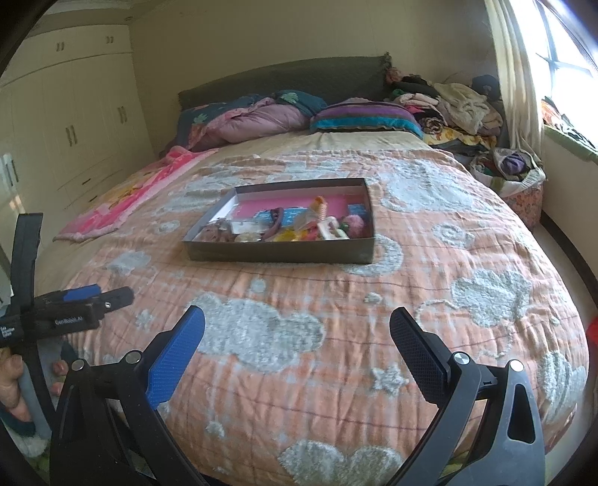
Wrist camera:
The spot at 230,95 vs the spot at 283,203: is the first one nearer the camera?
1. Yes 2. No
2
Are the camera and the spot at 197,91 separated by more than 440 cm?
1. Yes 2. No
2
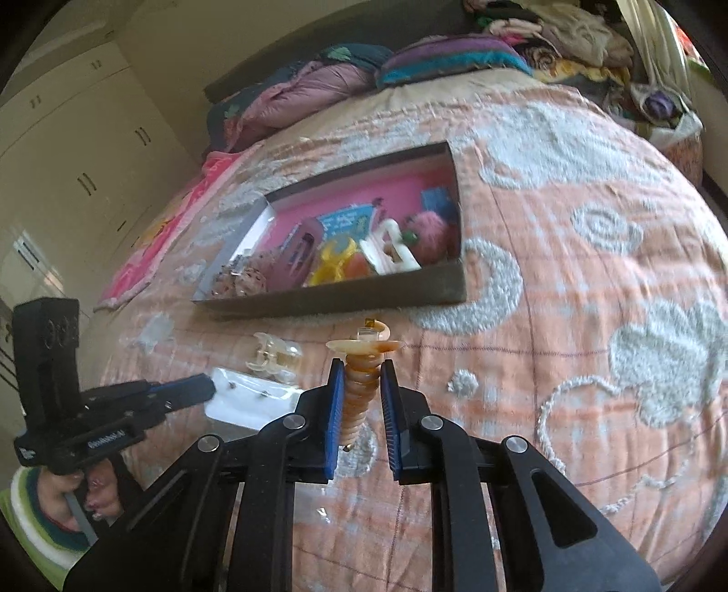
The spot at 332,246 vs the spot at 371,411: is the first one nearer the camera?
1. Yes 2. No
2
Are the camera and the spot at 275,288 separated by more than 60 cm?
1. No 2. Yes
1
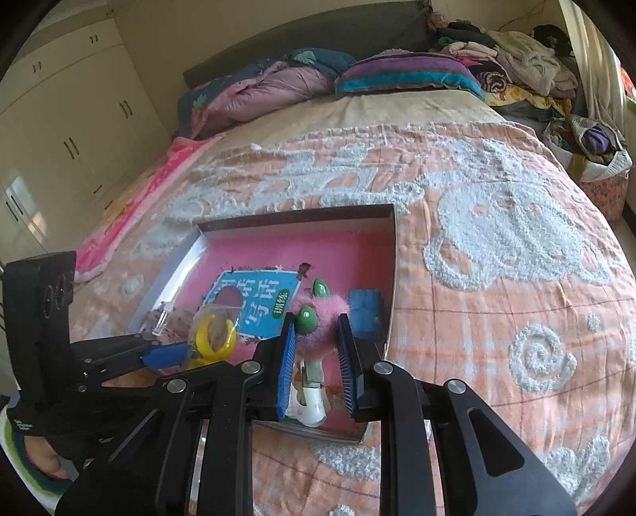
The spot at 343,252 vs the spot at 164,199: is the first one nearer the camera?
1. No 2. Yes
2
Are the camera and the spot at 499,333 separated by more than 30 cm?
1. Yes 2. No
2
